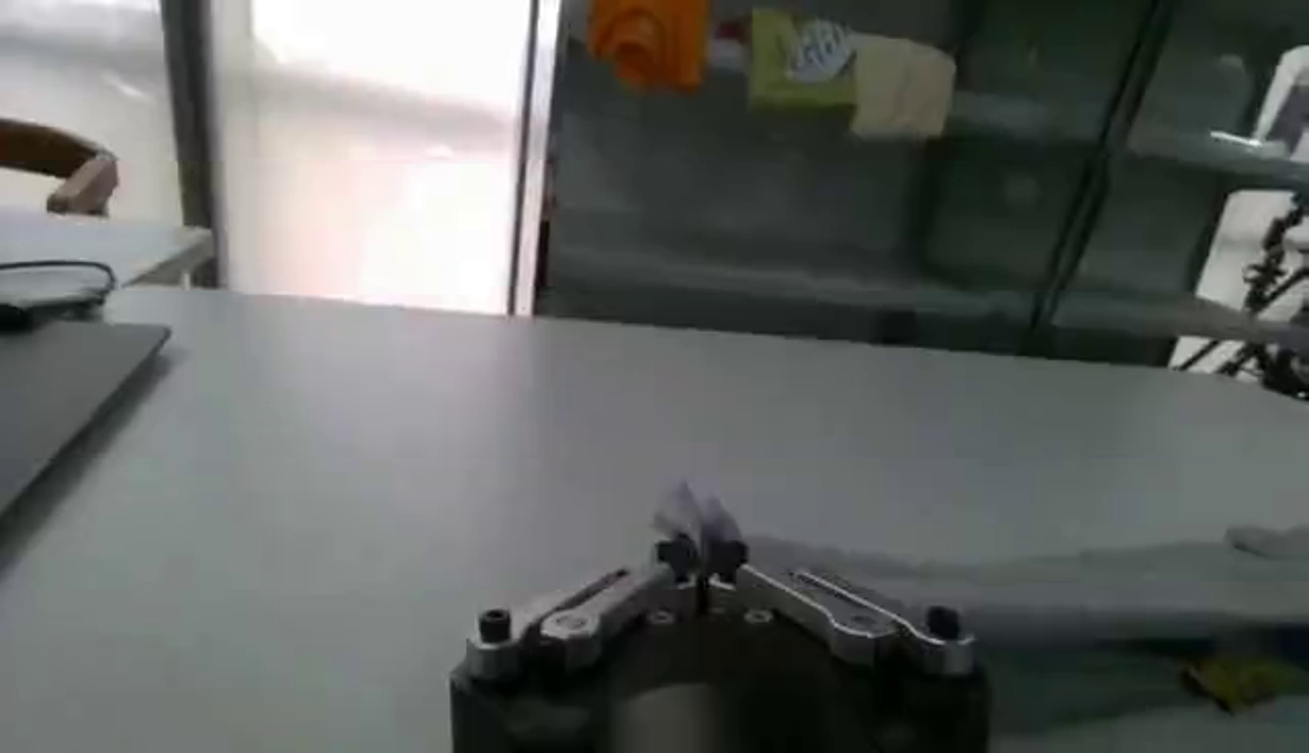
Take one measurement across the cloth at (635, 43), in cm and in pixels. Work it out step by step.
Actual size ≈ 18.3 cm
Opposite edges: (588, 43), (706, 43)
Apparent size = 706 - 588 = 118 px
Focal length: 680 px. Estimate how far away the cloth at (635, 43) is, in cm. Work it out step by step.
Distance from the camera = focal length · actual size / apparent size = 680 · 18.3 / 118 = 105.5 cm
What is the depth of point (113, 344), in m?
0.382
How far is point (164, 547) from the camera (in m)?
0.259
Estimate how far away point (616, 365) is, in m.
0.518
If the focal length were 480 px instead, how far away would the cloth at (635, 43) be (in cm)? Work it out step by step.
Distance from the camera = focal length · actual size / apparent size = 480 · 18.3 / 118 = 74.4 cm
